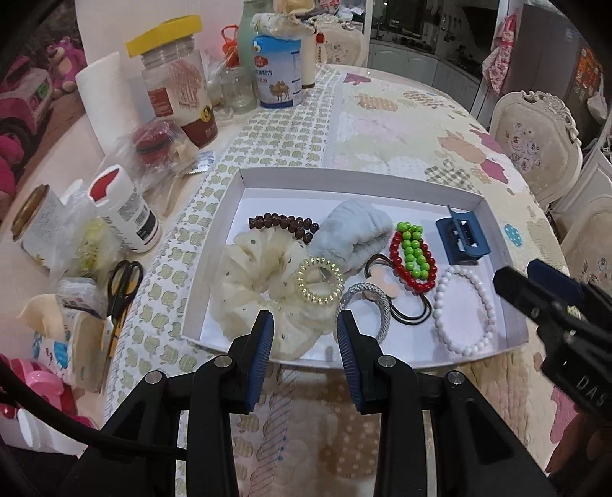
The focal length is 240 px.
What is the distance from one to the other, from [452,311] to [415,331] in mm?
51

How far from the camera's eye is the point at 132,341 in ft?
0.603

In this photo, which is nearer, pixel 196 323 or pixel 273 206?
pixel 196 323

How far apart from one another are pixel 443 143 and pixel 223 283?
46.6 centimetres

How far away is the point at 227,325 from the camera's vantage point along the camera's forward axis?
17.3 cm

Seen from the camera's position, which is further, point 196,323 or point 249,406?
point 196,323

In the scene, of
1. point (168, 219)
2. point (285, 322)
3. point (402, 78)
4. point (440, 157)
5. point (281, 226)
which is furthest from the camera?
point (402, 78)

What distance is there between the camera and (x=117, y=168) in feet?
0.583

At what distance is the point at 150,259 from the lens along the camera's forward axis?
24.0 centimetres

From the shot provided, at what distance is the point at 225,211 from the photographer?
24.7 cm

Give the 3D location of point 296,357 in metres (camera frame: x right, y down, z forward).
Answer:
(-0.008, 0.079, 0.173)

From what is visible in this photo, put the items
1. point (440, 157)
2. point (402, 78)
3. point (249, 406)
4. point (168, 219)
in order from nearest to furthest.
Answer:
point (249, 406), point (168, 219), point (440, 157), point (402, 78)

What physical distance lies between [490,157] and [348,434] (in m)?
0.568

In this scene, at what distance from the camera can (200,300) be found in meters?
0.199

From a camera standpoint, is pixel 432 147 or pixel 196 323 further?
pixel 432 147

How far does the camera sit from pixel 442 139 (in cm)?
38.5

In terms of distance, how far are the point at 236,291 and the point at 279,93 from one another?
42.8 centimetres

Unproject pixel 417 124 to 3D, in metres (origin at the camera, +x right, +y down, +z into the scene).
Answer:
(0.242, -0.290, 0.412)

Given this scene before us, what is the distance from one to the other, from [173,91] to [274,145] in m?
0.198

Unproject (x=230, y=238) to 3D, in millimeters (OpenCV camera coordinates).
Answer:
(-84, -20, 250)

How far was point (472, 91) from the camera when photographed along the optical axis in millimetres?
1428

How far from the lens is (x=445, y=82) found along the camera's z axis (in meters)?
1.891

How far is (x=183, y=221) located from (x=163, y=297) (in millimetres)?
103
